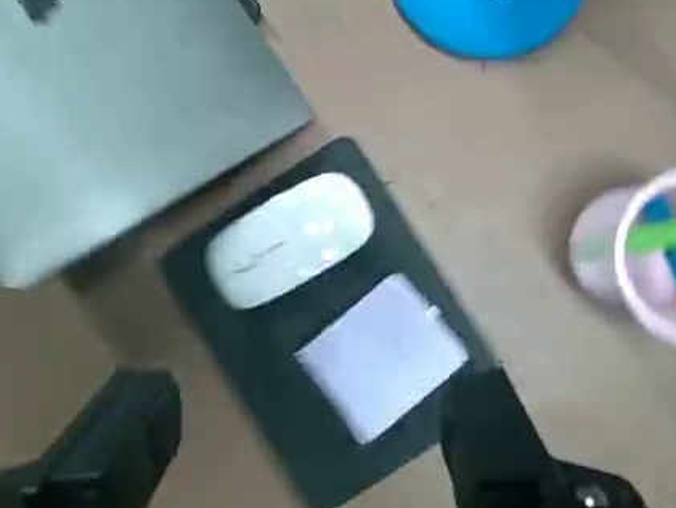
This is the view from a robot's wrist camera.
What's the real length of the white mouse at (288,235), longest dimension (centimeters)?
11.2 cm
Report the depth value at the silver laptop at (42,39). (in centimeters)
37.2 cm
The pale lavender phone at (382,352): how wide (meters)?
0.091 m
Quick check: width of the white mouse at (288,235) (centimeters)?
5.6 cm
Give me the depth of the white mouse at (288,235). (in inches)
15.5 in
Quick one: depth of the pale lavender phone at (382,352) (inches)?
15.7 in
